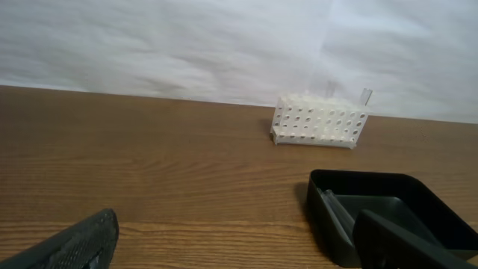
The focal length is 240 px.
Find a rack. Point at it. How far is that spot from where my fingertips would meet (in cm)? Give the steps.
Where the fingertips would meet: at (234, 224), depth ~ 9.7 cm
Rack: at (320, 122), depth ~ 48.0 cm
Forward = object depth - fingertip depth = 48.0 - 9.7 = 38.3 cm
Right of the fingertips ~ 17.0 cm
Down from the fingertips ~ -6.2 cm
Total distance = sqrt(forward**2 + right**2 + down**2) = sqrt(38.3**2 + 17.0**2 + (-6.2)**2) = 42.4 cm
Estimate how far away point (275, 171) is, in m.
0.416
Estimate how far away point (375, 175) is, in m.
0.370
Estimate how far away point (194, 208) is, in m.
0.321
